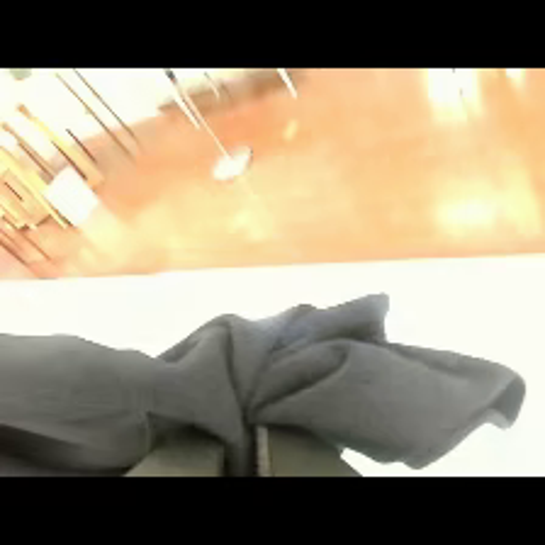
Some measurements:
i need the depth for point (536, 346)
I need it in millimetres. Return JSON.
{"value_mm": 585}
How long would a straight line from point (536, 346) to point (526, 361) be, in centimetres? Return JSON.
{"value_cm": 2.0}
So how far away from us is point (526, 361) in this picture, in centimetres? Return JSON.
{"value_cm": 58.0}
